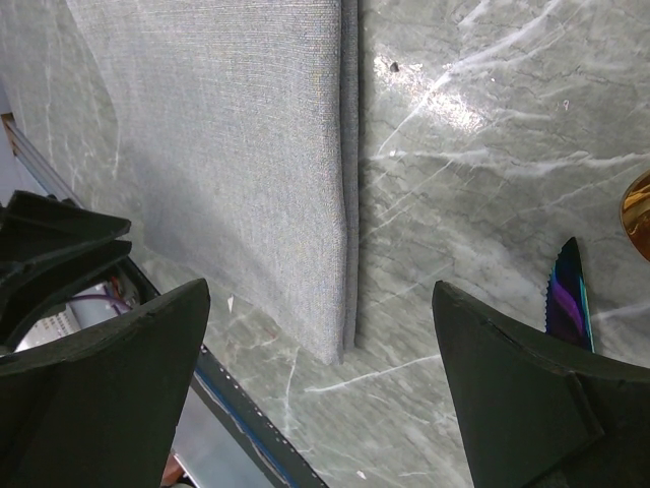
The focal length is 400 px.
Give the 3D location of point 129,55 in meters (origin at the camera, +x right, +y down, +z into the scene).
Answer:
(-0.149, -0.137, 0.290)

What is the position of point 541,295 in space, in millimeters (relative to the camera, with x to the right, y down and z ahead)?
(84, 21, 159)

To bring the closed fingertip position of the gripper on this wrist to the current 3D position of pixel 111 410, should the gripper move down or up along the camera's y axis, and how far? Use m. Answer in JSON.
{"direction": "down", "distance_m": 0.018}

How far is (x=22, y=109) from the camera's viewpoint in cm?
54.0

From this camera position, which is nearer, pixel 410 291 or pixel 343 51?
pixel 343 51

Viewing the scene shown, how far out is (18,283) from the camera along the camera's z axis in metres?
0.281

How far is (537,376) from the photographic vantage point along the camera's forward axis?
0.239 ft

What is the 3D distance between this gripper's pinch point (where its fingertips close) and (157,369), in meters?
0.061

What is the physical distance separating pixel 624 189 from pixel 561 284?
0.133 ft

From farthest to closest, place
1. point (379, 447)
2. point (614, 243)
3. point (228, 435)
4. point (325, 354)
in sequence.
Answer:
1. point (228, 435)
2. point (379, 447)
3. point (325, 354)
4. point (614, 243)

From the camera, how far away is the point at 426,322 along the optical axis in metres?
0.207

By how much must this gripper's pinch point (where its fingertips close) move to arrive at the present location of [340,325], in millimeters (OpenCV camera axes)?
(10, 31, 87)

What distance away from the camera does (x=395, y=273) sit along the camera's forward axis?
0.679 ft

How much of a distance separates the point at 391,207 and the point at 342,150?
3.6 centimetres

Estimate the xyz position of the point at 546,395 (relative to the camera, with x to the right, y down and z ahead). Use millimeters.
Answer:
(38, 27, 70)

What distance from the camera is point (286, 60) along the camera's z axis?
191 millimetres

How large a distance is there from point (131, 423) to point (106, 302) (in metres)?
0.625

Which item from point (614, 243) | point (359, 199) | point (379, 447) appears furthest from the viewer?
point (379, 447)

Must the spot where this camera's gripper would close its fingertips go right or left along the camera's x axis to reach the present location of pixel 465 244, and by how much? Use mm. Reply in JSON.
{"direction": "right", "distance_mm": 63}

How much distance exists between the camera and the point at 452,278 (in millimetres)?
185

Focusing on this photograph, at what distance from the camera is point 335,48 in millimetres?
165

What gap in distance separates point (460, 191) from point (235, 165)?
0.149 meters

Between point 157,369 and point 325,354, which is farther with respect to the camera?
point 325,354

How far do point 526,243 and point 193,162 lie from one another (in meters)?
0.229

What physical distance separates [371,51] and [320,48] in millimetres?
21

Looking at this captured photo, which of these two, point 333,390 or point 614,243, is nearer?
point 614,243

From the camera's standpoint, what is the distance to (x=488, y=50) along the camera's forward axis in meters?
0.136
